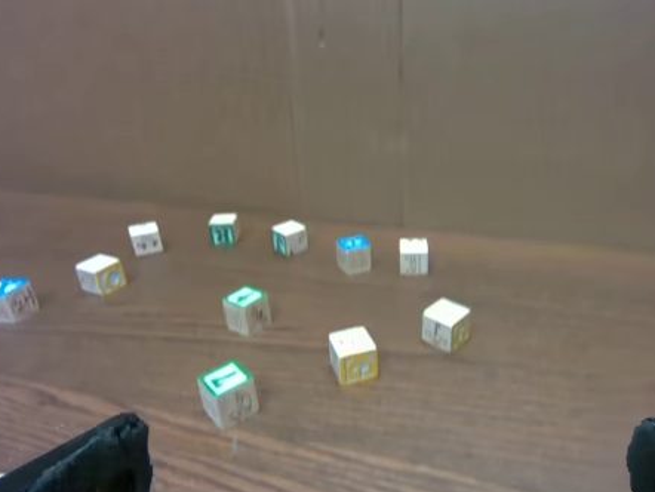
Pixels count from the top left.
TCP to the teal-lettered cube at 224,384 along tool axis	0.191 m
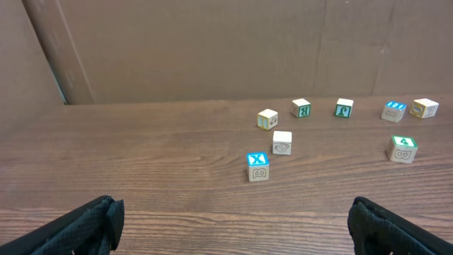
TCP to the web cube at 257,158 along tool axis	0.221 m
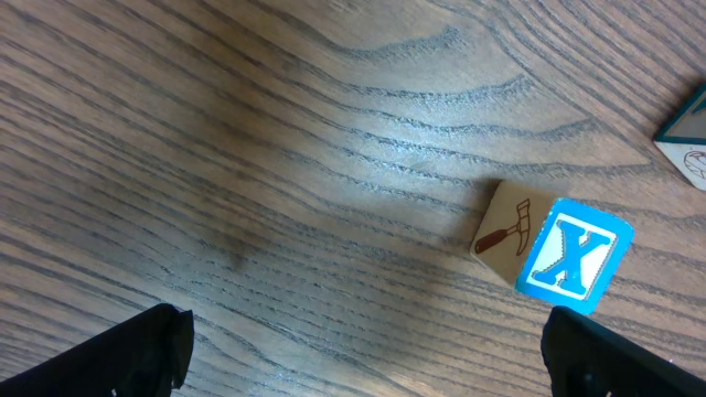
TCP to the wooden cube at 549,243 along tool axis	0.018 m
